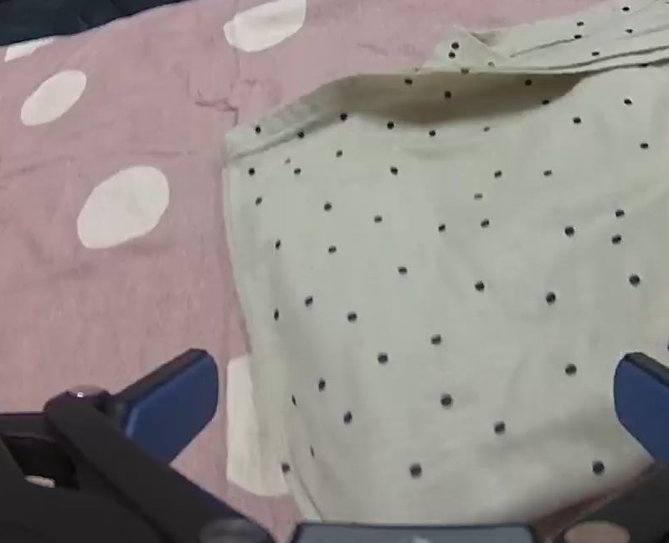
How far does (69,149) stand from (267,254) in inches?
9.10

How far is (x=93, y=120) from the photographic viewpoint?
447 mm

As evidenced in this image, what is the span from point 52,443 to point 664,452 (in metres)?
0.111

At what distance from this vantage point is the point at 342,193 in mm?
319

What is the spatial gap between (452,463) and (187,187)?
0.246 metres

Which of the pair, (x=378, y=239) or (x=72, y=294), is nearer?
(x=378, y=239)

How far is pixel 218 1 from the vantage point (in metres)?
0.503

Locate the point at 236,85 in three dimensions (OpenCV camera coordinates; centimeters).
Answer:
(-7.1, -12.8, 41.6)

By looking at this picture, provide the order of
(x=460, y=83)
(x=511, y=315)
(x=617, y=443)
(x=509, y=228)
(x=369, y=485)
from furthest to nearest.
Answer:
(x=460, y=83)
(x=509, y=228)
(x=511, y=315)
(x=369, y=485)
(x=617, y=443)

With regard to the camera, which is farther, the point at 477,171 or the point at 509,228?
the point at 477,171

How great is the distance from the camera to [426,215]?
294 millimetres

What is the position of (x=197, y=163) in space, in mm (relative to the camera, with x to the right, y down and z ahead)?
(-88, -67, 383)

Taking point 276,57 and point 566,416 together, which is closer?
point 566,416

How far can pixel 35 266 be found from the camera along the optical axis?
369 mm

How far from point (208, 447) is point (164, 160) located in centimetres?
21.1

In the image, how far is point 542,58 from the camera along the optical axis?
1.068 ft

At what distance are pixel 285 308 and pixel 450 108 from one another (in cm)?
14.9

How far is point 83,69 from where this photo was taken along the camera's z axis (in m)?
0.502

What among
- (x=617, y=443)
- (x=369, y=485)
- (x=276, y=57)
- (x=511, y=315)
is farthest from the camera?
(x=276, y=57)

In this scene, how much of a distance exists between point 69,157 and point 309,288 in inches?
10.27

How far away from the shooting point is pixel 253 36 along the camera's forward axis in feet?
1.462

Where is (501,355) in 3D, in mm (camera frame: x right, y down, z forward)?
(59, 31, 216)

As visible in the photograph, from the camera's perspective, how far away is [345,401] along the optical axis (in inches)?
8.98
